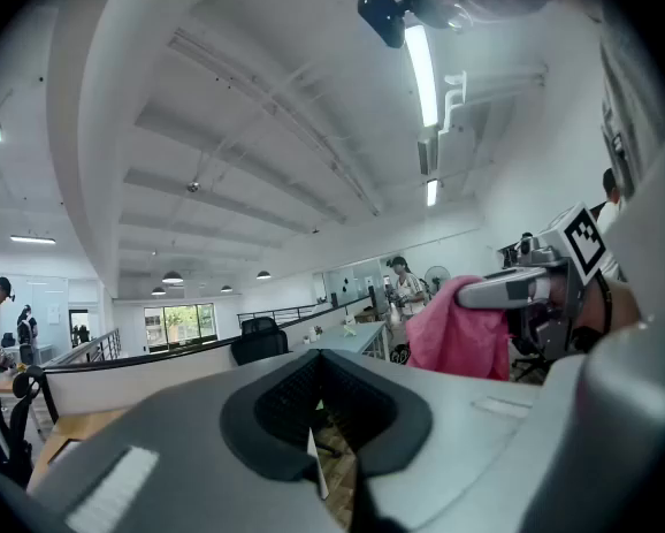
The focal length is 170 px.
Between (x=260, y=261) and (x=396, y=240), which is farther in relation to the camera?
(x=260, y=261)

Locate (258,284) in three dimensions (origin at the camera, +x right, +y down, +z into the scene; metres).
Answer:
(-3.003, 0.747, 6.645)

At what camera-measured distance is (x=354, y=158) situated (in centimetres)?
297.8

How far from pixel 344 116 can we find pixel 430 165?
1.536 meters

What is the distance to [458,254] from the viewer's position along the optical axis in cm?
439.6

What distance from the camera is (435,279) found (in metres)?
4.543

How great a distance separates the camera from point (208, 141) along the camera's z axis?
74.90 inches

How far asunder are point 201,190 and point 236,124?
6.260 ft

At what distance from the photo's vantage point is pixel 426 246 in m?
4.914

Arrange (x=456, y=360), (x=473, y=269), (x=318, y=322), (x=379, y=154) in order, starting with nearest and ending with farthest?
(x=456, y=360) → (x=318, y=322) → (x=379, y=154) → (x=473, y=269)

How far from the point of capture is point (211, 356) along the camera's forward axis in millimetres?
1030

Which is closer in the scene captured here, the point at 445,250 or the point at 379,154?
the point at 379,154

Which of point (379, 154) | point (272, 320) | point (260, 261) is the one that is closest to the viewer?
point (272, 320)

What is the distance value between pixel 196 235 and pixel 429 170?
5.759 meters

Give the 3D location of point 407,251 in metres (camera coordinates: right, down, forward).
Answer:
(2.354, -0.470, 5.213)

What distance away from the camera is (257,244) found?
5888 millimetres

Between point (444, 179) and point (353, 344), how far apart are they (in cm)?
433.9

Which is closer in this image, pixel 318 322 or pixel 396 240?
pixel 318 322

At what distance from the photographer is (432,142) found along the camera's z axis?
1.927 m

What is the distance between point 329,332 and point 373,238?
4.150m

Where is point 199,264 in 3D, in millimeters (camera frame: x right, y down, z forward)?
(-5048, -103, 5590)

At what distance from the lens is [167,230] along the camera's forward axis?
338.5cm

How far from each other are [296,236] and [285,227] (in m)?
1.226
